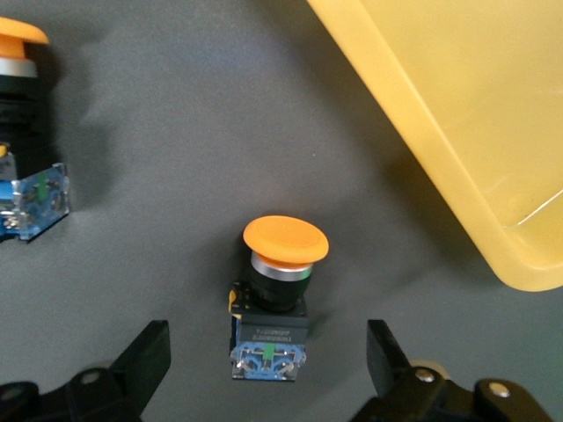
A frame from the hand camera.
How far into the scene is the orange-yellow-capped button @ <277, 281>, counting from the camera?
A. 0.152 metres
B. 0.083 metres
A
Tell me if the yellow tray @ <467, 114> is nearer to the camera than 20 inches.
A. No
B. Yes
B
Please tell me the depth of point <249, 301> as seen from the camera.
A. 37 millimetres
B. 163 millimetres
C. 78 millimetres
B
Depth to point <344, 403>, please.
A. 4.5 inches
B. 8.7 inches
B
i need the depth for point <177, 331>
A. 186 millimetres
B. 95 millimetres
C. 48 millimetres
A
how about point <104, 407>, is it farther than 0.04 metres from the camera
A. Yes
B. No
A
